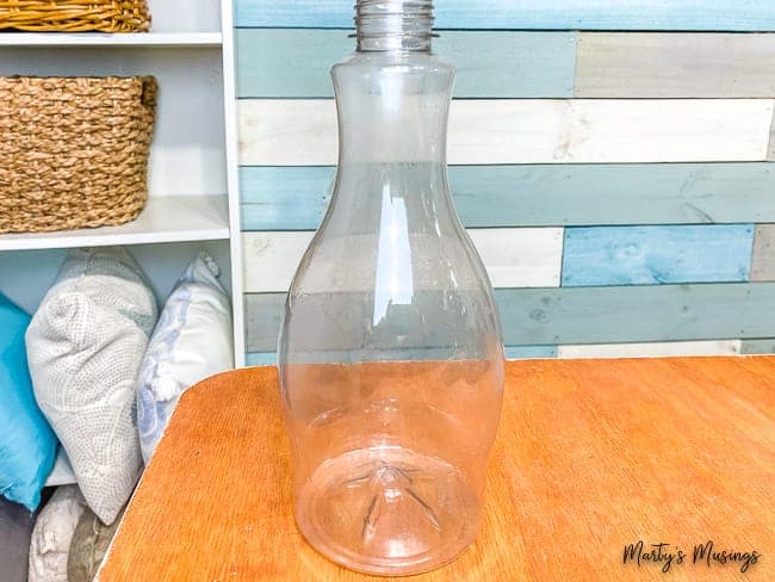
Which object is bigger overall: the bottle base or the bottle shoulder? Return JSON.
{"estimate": "bottle base"}
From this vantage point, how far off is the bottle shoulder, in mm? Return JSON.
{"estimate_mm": 622}
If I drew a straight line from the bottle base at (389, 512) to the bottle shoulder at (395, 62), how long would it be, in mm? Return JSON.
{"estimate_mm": 228}
